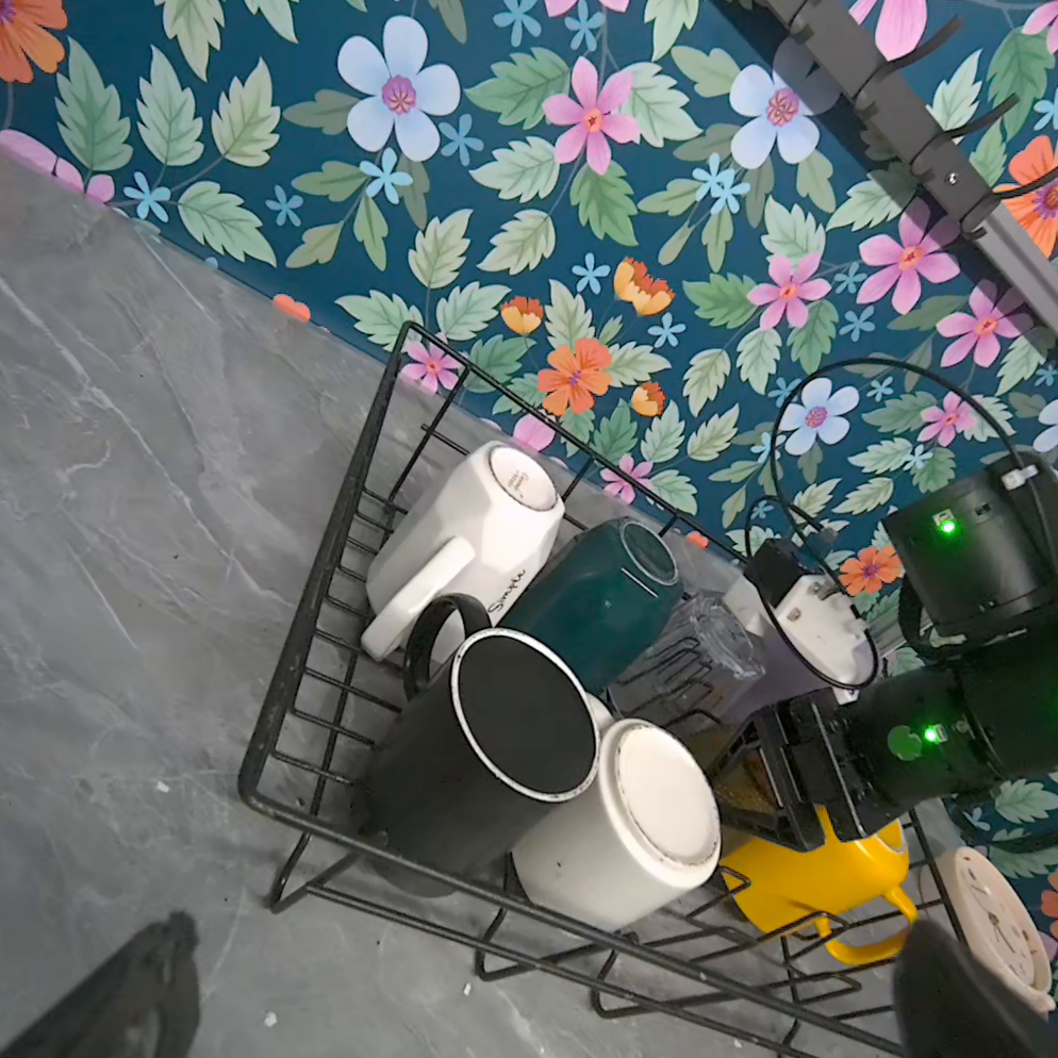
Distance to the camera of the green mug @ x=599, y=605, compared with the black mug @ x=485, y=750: farther.
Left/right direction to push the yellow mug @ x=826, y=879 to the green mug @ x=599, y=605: left.
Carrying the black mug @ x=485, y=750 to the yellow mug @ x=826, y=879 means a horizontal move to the right in the frame.
